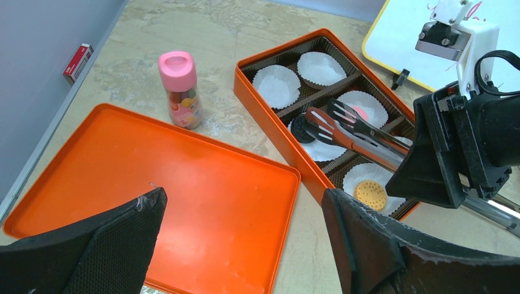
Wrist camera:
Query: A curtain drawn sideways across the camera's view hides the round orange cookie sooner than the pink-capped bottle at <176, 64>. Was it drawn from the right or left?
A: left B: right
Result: B: right
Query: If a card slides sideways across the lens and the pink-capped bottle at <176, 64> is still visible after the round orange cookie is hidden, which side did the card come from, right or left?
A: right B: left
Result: A: right
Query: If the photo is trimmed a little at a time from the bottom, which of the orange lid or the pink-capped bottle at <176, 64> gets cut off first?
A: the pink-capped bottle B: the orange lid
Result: B: the orange lid
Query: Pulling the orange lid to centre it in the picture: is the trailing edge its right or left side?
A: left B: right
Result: A: left
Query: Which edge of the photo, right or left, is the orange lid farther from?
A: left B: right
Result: B: right
